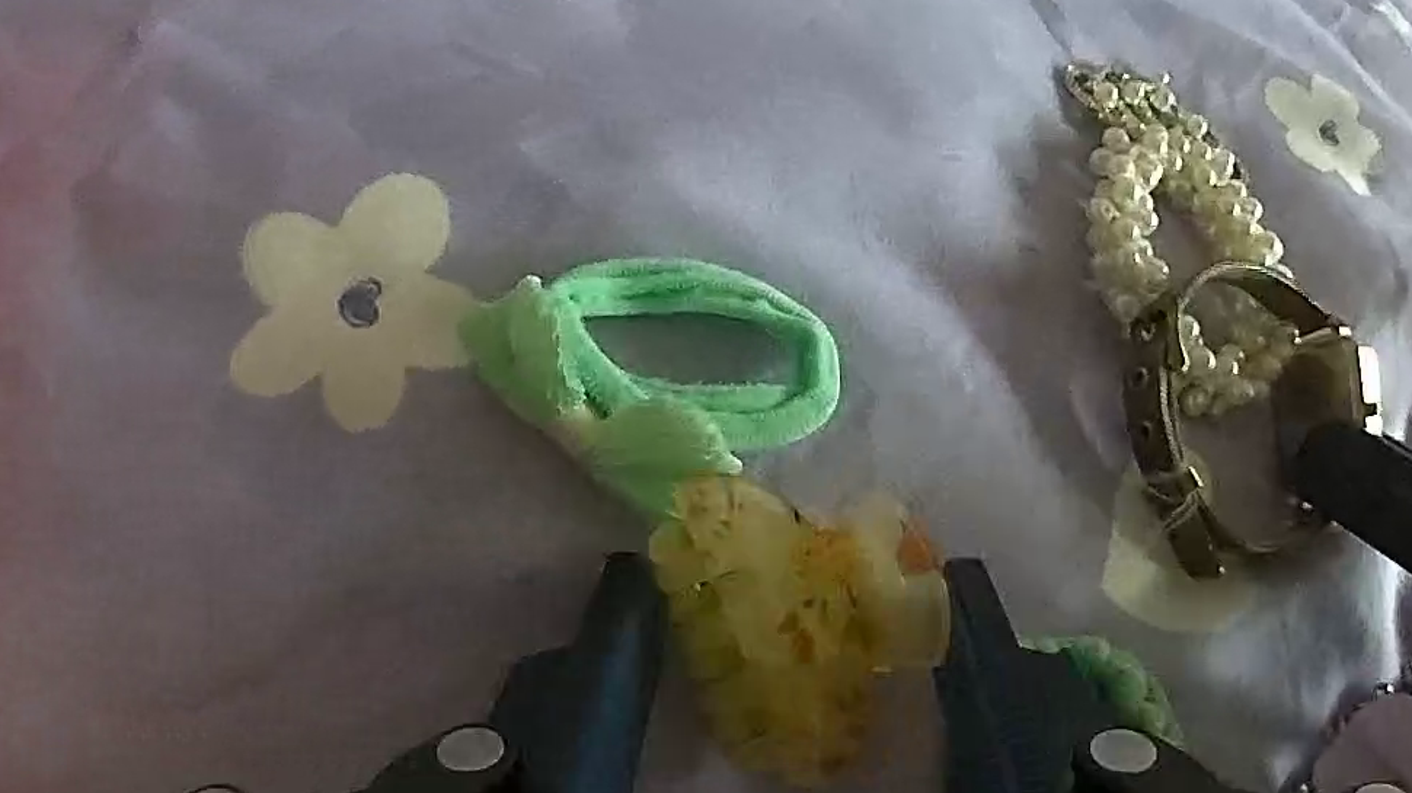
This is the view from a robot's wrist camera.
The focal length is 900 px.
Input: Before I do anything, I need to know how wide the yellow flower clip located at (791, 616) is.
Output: 1.3 inches
